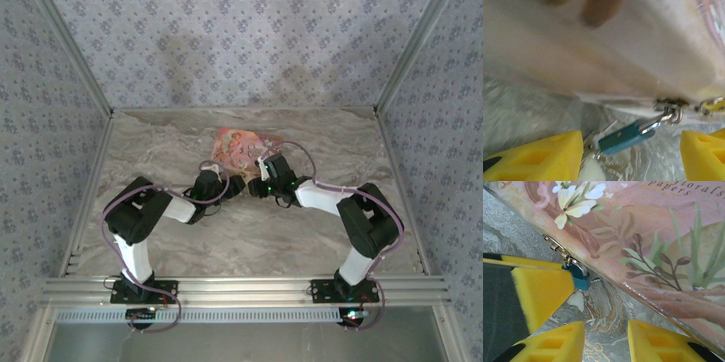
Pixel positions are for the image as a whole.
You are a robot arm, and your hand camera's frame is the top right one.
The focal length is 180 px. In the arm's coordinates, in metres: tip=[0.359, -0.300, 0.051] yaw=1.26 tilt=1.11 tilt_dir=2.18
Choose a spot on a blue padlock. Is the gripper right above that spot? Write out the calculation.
Blue padlock: pixel (622, 135)
Spot straight below the gripper: (631, 140)
Gap right in the picture ~ -0.003 m
Gap up in the picture ~ 0.002 m
Picture right, in the arm's axes = (cos(yaw), sin(yaw)) = (cos(1.26), sin(1.26)) = (0.306, 0.952)
Picture up, in the arm's axes = (-sin(yaw), cos(yaw)) = (-0.952, 0.306)
Move = gap right * picture right + gap up * picture up = -0.003 * (0.306, 0.952) + 0.002 * (-0.952, 0.306) = (-0.003, -0.002) m
New position = tip + move = (0.359, -0.300) + (-0.003, -0.002) = (0.356, -0.302) m
Length of the move = sqrt((-0.003)**2 + (-0.002)**2) = 0.004 m
Lined up (within 0.02 m)? 0.004 < 0.02, so yes
